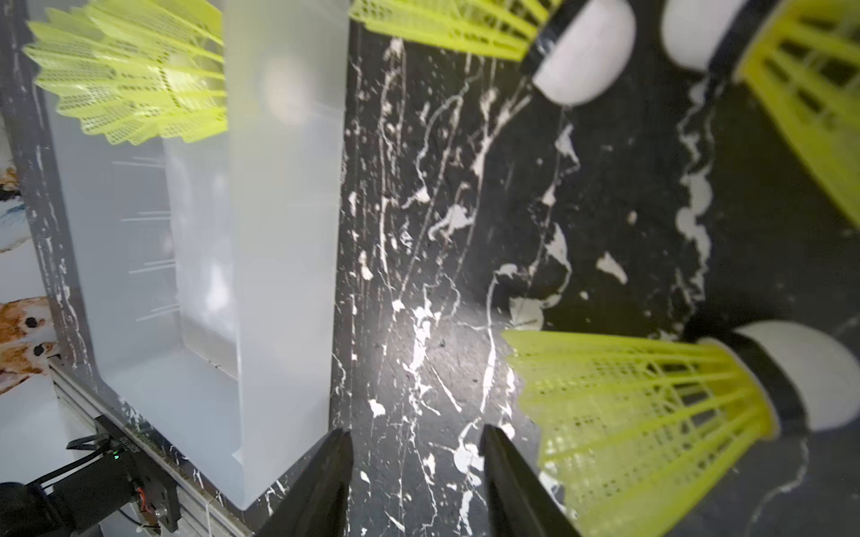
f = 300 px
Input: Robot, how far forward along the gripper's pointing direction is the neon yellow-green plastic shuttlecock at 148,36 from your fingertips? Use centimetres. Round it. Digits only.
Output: 8
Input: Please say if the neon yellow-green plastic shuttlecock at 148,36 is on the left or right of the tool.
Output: left
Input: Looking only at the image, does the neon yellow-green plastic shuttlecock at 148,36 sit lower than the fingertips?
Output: no
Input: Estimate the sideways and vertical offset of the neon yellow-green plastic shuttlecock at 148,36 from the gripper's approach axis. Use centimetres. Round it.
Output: left 11, up 11
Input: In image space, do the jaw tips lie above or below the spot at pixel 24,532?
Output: above
